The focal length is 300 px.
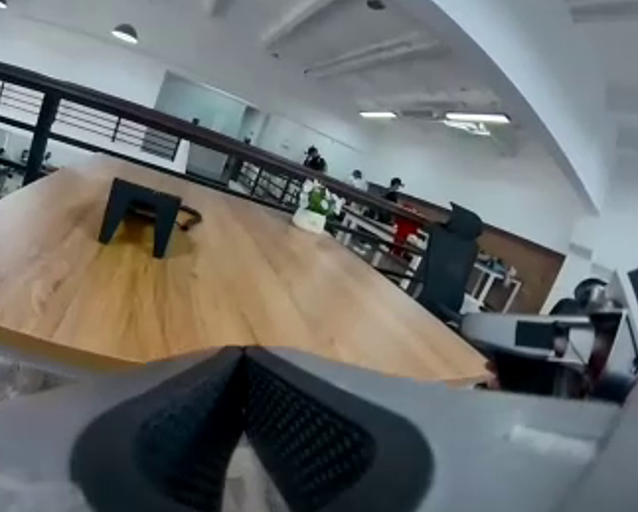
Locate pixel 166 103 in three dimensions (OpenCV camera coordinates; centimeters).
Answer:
(-320.7, -328.6, 531.4)

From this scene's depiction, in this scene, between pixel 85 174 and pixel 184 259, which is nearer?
pixel 184 259

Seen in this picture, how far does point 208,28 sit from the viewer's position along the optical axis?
4.660 m

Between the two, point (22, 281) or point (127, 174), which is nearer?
point (22, 281)

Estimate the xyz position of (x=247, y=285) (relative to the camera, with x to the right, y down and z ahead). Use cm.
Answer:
(-12.2, 5.4, 52.1)

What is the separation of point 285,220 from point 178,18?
601.1 cm

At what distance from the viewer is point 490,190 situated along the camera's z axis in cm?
495.0

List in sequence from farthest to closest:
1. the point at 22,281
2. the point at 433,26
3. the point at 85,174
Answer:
1. the point at 433,26
2. the point at 85,174
3. the point at 22,281

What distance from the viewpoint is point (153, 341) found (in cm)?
28.9

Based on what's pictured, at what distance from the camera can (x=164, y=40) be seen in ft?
14.450

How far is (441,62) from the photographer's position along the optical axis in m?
3.876

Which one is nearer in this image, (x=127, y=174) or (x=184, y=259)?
(x=184, y=259)

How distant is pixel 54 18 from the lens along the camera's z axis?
297.4 centimetres

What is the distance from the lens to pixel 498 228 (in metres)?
4.796

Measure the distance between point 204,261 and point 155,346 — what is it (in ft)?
0.842

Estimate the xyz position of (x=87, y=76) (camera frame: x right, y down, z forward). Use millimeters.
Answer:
(-4380, -3435, 3926)

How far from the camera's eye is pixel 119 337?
0.865ft

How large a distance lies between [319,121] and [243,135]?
71.88 inches

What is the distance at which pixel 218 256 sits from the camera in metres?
0.576

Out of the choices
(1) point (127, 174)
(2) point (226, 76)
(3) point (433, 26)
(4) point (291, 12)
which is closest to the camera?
(1) point (127, 174)

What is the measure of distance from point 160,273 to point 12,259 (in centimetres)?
21.0

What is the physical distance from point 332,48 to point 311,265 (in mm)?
5440

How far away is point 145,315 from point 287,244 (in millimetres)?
581
